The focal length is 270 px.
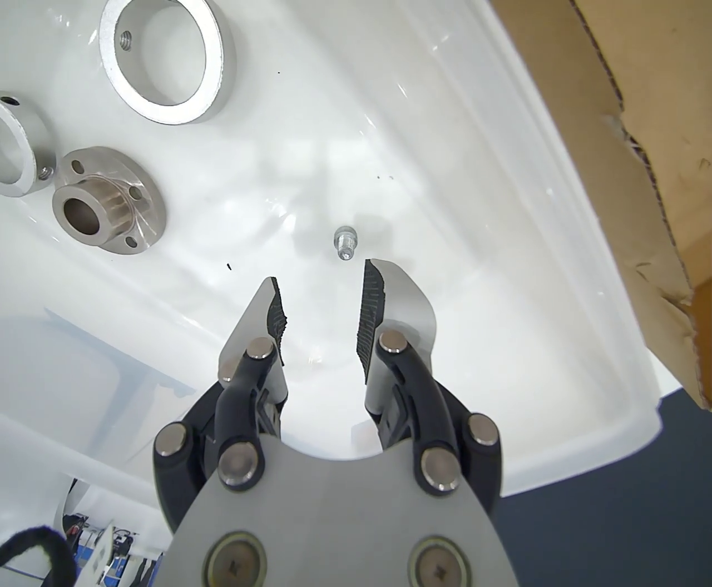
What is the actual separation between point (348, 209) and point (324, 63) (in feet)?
0.202

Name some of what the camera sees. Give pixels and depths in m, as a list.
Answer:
- white tray (500, 239): 0.141 m

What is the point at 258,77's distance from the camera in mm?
108

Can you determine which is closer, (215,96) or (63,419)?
(215,96)

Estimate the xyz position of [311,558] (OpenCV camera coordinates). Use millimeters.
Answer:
(-5, 49, 45)

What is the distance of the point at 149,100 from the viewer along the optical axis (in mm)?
102

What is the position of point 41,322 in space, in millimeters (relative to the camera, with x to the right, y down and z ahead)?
(-239, 29, 202)

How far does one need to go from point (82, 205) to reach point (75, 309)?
11.1cm

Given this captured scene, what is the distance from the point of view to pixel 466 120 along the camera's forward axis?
4.37 inches

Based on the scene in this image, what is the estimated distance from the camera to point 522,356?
193 mm

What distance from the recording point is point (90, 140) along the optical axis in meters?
0.124

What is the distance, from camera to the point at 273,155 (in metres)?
0.125

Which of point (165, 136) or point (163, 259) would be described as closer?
point (165, 136)

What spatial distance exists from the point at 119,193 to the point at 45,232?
3.18 inches

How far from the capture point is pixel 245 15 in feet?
0.314

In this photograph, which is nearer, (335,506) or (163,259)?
(335,506)

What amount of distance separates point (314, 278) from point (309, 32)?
115 millimetres

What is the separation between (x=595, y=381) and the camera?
0.675 ft
